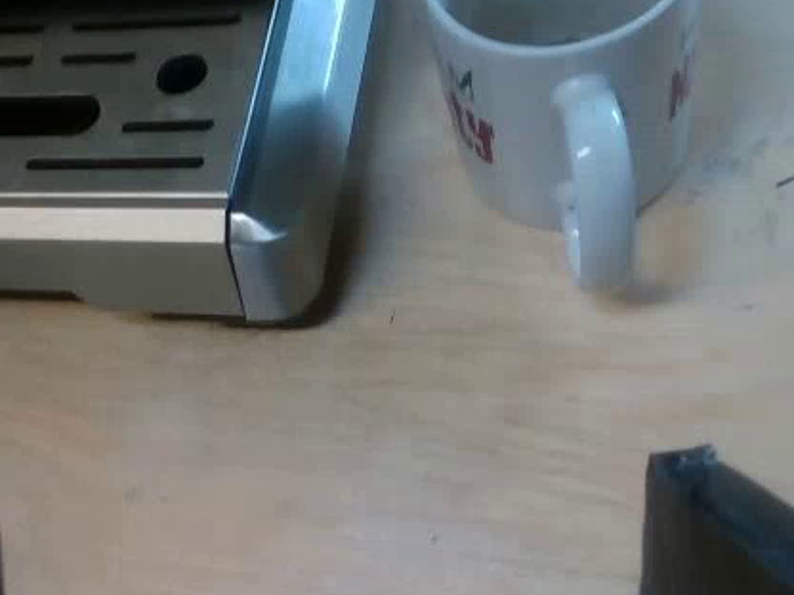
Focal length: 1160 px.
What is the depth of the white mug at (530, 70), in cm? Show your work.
True size ~ 7.8 cm
Endpoints: (440, 68), (690, 76)
Apparent size = sqrt((690 - 440)**2 + (76 - 68)**2) = 250 px
Distance = focal length * true size / apparent size = 1160 * 7.8 / 250 = 36.2 cm
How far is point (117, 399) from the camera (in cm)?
42.1
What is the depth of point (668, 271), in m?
0.40
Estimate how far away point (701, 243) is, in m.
0.40
